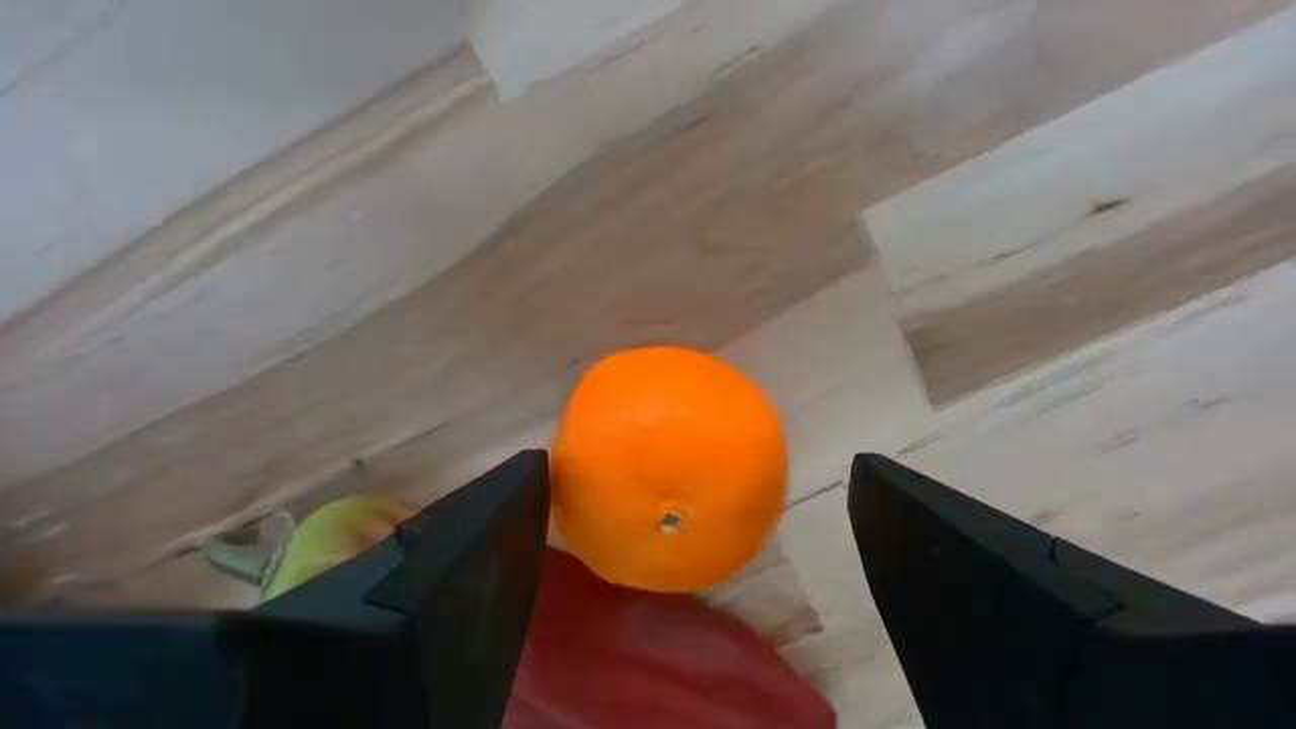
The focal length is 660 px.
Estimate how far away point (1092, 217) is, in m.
0.118
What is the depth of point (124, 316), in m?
0.126
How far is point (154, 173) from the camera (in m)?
0.116
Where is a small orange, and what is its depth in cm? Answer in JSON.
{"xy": [669, 454], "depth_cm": 10.5}
